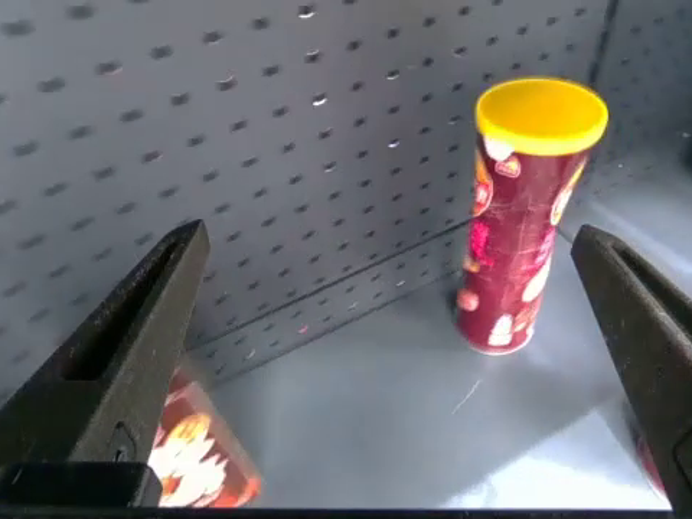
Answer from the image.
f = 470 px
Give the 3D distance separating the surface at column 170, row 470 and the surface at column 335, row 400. 149mm
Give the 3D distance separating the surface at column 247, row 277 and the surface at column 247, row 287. 10mm
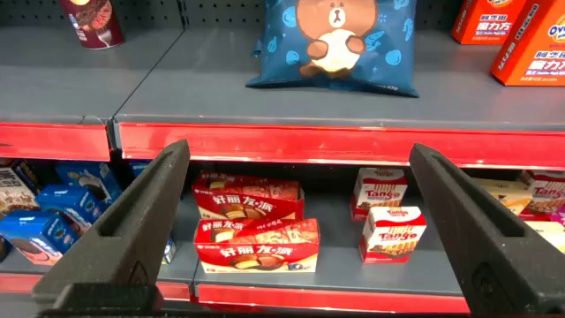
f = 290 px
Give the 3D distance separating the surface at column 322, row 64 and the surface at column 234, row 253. 445mm
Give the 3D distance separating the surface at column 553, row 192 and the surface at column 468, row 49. 465mm
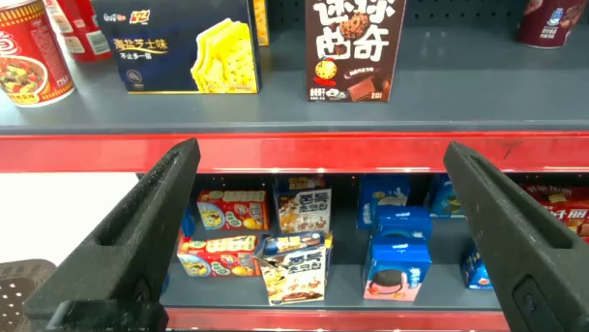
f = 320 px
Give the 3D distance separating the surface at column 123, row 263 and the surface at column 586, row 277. 105mm
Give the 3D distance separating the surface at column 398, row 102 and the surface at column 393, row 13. 95mm
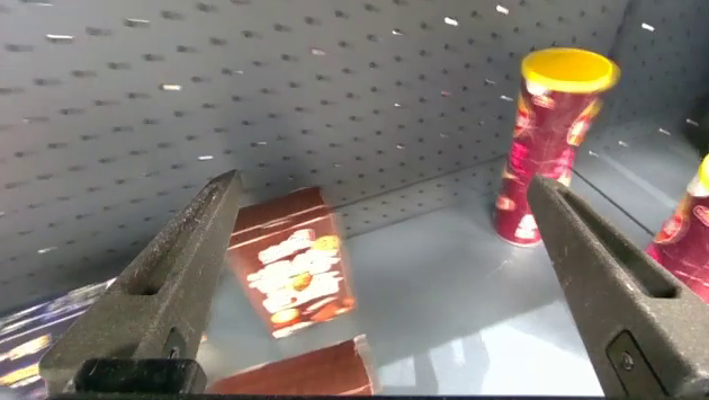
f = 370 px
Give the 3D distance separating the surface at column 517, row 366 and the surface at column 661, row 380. 309mm
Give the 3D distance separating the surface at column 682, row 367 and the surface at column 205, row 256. 100mm
